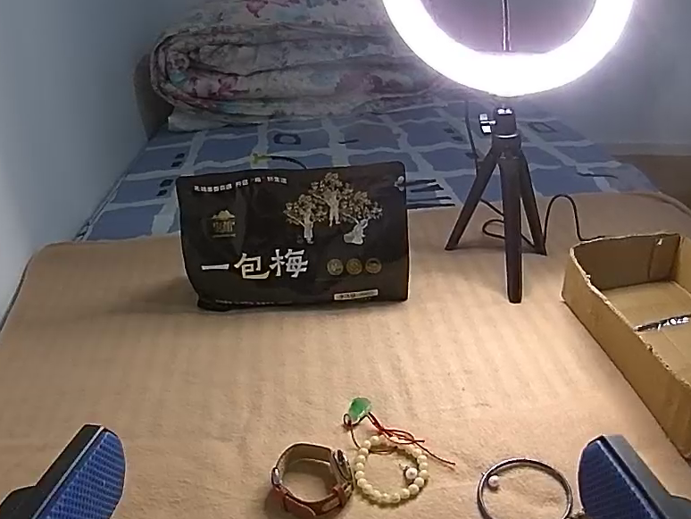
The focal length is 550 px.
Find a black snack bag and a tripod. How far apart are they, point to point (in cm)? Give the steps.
Black snack bag: pixel (262, 236), depth ≈ 55.6 cm
Tripod: pixel (520, 199), depth ≈ 57.0 cm
Difference in the image plane ≈ 27.6 cm
Depth difference = 57.0 - 55.6 = 1.4 cm
Total distance = sqrt(difference in the image plane^2 + depth difference^2) = sqrt(27.6^2 + 1.4^2) = 27.6 cm
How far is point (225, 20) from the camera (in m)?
1.124
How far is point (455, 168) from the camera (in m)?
0.947
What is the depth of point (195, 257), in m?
0.558
